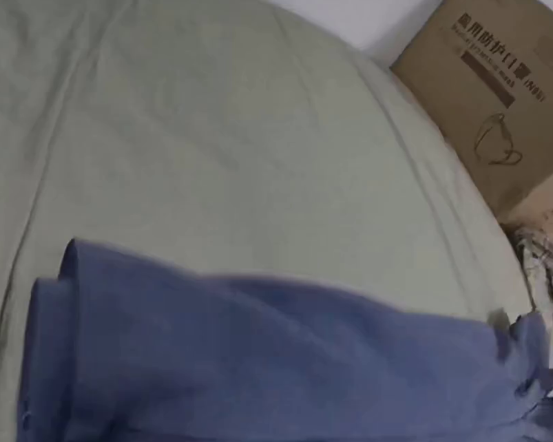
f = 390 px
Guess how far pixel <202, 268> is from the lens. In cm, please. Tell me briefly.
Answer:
From where the picture was taken, pixel <202, 268> is about 24.5 cm away.
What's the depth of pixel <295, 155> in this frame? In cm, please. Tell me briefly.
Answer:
Pixel <295, 155> appears at a camera distance of 41.5 cm.
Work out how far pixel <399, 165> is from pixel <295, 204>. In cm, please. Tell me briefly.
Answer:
In the real scene, pixel <399, 165> and pixel <295, 204> are separated by 31.1 cm, point to point.
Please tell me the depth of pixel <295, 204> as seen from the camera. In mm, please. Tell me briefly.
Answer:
Relative to the camera, pixel <295, 204> sits at a depth of 354 mm.
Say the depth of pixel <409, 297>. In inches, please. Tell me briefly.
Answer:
The z-distance from the camera to pixel <409, 297> is 15.1 in.
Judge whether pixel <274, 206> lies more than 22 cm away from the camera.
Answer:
yes
